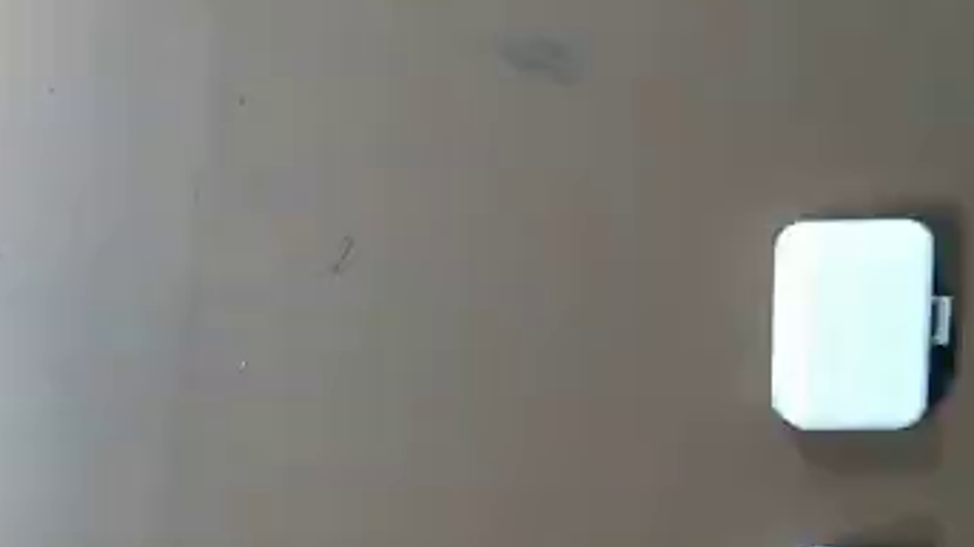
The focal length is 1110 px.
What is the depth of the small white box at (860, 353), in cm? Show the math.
True span ~ 10.7 cm
Edges: (860, 220), (860, 428)
Span in pixels = 428 - 220 = 208 px
Depth = focal length * true span / span in pixels = 1110 * 10.7 / 208 = 57.1 cm
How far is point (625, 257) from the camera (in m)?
0.593
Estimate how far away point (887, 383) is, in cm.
56.5
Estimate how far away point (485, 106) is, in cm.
58.4
